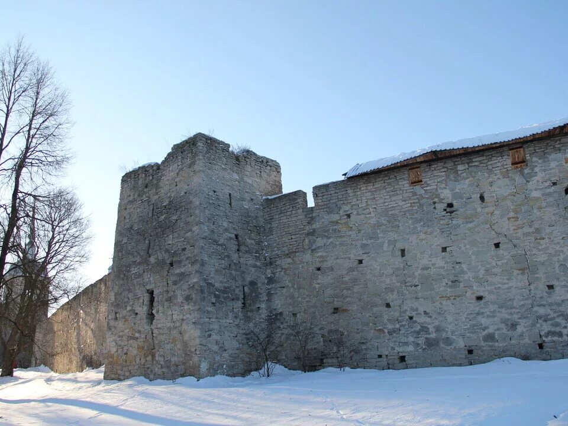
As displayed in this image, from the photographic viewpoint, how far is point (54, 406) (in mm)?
8160

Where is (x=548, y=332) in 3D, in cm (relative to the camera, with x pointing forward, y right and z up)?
(870, 478, -216)

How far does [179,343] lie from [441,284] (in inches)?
221

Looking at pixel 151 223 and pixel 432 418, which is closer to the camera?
pixel 432 418

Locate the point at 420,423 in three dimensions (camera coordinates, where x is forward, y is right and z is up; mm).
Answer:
(5160, 1469, -2275)

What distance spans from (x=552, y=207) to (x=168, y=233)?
8.24m

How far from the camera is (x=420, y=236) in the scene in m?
10.2

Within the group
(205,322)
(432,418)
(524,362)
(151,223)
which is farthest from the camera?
(151,223)

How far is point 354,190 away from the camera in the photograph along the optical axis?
1123 centimetres

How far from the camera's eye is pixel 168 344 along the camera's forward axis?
34.0 ft

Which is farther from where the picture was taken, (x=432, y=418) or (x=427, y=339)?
(x=427, y=339)

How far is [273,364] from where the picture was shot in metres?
10.8

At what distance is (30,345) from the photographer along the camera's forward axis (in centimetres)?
2240

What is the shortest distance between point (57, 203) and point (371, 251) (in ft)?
25.7

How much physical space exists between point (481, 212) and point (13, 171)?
34.4ft

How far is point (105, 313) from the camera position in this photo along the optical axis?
15.0 m

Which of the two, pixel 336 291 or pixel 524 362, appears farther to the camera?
pixel 336 291

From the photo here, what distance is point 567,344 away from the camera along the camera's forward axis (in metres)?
8.53

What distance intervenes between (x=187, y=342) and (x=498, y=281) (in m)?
6.40

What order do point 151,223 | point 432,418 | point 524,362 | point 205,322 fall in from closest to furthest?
point 432,418 < point 524,362 < point 205,322 < point 151,223

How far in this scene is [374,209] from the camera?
10.9 m

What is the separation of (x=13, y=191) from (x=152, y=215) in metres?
3.19

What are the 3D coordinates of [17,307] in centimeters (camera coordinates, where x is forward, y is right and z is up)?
(1775, -1011, -358)
